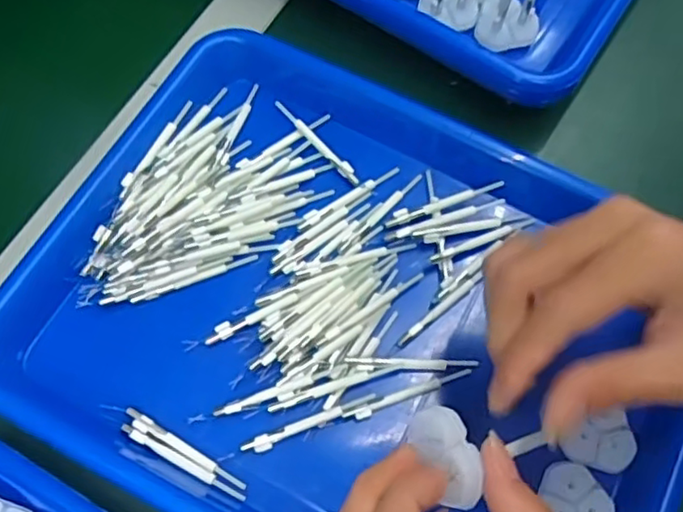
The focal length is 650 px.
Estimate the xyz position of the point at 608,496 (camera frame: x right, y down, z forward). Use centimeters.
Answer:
(12.7, 11.5, 30.2)

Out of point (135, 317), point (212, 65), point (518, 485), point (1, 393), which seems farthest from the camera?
point (212, 65)

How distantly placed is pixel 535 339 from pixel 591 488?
117 millimetres

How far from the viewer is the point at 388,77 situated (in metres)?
0.45

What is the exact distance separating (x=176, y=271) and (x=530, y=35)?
0.25 m

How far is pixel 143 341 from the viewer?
13.26 inches

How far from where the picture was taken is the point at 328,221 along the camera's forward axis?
1.195 ft

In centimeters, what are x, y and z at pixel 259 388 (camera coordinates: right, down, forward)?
(-4.1, 6.7, 32.2)

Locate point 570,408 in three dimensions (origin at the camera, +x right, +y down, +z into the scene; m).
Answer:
(0.079, 0.053, 0.220)

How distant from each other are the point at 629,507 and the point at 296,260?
20.7 cm

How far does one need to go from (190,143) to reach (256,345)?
0.12 meters

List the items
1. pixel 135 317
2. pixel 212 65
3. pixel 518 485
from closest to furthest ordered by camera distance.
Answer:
pixel 518 485, pixel 135 317, pixel 212 65

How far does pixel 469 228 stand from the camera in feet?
1.18

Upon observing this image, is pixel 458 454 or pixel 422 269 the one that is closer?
pixel 458 454

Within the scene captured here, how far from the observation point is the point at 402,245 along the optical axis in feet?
1.17

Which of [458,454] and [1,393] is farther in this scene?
[1,393]

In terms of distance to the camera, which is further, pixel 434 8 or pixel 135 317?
pixel 434 8

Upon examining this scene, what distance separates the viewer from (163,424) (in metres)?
0.32

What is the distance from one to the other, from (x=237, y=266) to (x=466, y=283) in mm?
123

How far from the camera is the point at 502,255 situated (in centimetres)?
26.2

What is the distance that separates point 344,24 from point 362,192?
0.450 ft

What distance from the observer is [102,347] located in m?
0.34

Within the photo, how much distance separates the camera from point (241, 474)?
0.31 m
